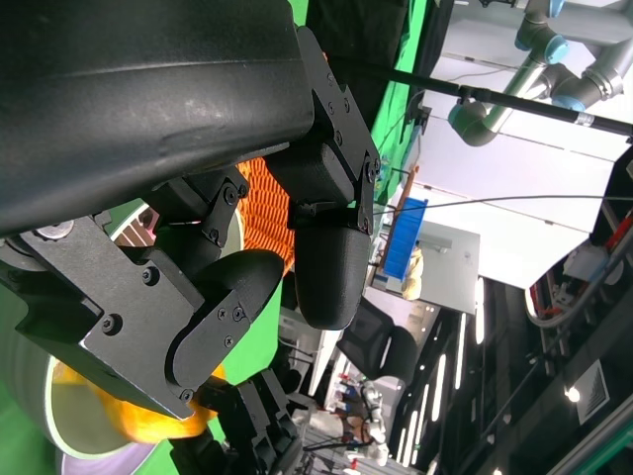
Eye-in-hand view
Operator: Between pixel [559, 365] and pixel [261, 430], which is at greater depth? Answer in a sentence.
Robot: It's pixel [559, 365].
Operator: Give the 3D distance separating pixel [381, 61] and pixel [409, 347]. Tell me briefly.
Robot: Best guess: 1.72 metres.
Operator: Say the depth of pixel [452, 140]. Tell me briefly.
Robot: Estimated at 2.05 metres.
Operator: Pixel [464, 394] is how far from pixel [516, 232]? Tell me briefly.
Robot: About 3.91 metres.
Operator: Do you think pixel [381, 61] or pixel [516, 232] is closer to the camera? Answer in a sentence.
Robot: Pixel [381, 61] is closest.
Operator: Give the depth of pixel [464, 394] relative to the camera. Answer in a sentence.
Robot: I'd estimate 5.34 metres.
